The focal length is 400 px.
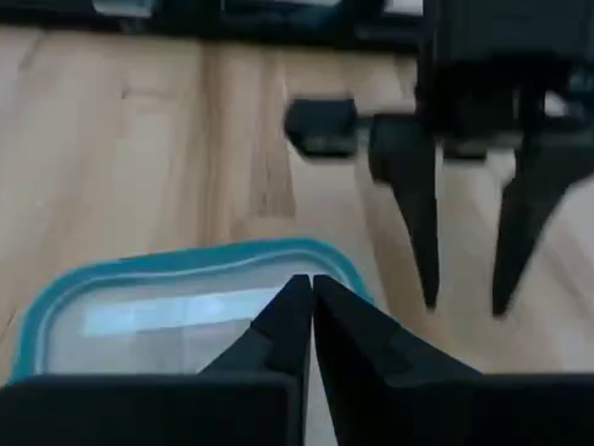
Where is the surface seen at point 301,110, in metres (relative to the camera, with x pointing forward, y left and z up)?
(0.211, -0.002, 0.059)

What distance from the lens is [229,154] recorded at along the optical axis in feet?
0.982

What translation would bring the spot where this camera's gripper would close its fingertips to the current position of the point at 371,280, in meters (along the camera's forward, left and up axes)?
(0.138, -0.041, -0.015)

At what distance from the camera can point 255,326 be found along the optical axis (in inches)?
2.91

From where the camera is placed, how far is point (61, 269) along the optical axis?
0.691ft

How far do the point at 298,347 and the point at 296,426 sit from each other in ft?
0.094

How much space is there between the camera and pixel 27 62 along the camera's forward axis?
1.075 feet

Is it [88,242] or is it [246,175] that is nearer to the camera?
[88,242]

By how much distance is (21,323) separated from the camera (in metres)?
0.187

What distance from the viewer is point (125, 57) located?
0.359 meters

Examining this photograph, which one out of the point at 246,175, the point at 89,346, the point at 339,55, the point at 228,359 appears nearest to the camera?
the point at 228,359

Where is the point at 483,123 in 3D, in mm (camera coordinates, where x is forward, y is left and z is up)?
(186, -85, 45)

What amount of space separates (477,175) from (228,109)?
0.217 meters

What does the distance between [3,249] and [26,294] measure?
0.034 meters

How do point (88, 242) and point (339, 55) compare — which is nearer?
point (88, 242)

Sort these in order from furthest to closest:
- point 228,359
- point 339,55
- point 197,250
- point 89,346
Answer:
point 339,55 → point 197,250 → point 89,346 → point 228,359

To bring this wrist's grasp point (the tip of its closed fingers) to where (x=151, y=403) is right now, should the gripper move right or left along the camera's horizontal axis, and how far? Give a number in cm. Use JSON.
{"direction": "left", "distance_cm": 1.7}

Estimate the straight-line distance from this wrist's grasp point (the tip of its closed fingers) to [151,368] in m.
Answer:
0.124

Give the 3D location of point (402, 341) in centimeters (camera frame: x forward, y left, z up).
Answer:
(6.9, -1.8, -2.0)

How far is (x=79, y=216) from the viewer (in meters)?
0.235

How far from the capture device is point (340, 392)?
7.9cm

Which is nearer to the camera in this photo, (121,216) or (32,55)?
(121,216)

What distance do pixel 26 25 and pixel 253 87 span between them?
0.746 feet

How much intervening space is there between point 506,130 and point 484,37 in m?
0.054

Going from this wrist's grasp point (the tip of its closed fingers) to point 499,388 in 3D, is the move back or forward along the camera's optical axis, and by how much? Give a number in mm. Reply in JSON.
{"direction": "back", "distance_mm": 75}

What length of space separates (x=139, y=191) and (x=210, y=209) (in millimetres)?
49

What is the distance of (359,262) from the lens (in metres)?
0.256
